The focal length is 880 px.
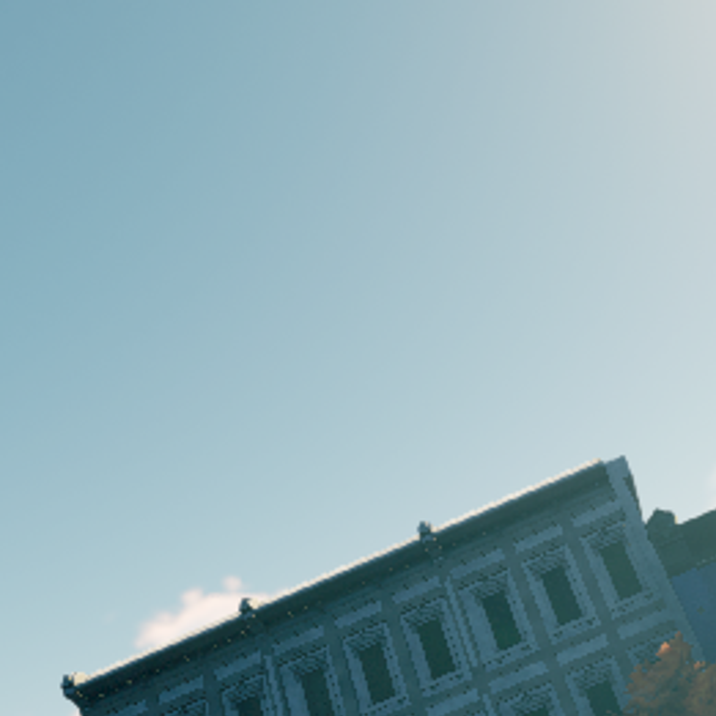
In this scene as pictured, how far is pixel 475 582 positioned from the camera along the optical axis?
21822mm

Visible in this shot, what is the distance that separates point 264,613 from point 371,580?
281 cm

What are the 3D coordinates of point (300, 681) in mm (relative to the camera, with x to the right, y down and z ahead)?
(-1286, 8270, 22314)

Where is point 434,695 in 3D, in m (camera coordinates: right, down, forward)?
(1.96, 8.22, 20.71)

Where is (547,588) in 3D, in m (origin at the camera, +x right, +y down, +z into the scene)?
(4.81, 5.80, 21.06)

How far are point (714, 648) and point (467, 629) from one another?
19.7 ft

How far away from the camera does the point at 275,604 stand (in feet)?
74.6

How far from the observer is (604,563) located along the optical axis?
2079 centimetres

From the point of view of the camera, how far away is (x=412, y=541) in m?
22.1

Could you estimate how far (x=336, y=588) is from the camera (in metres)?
22.6

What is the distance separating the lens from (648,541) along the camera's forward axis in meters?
20.6

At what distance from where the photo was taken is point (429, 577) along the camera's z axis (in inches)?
873

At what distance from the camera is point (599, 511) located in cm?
2133

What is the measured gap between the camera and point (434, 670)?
21182 millimetres

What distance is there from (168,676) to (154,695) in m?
0.57
